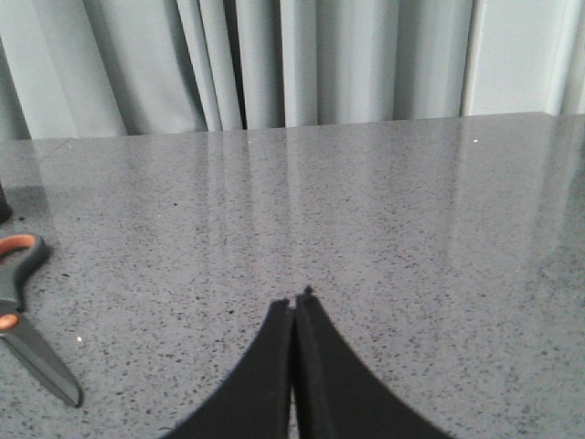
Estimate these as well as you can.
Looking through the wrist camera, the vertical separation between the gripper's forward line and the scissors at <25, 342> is 8.0 cm down.
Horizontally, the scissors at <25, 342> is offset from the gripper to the left.
